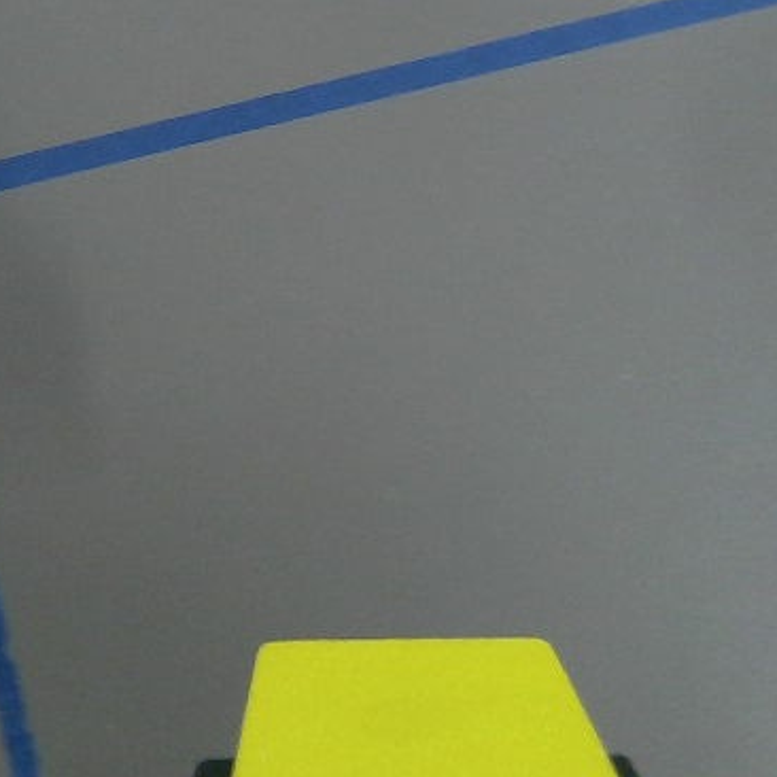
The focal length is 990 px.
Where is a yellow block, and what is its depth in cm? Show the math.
Position in the image: (474, 724)
Endpoints: (247, 709), (582, 709)
Size in the image = 582 − 247 = 335 px
Actual size ≈ 4.7 cm
Distance = focal length × actual size / size in the image = 990 × 4.7 / 335 = 13.9 cm
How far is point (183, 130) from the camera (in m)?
0.327
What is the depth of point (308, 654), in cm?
15.1
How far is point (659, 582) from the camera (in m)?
0.341
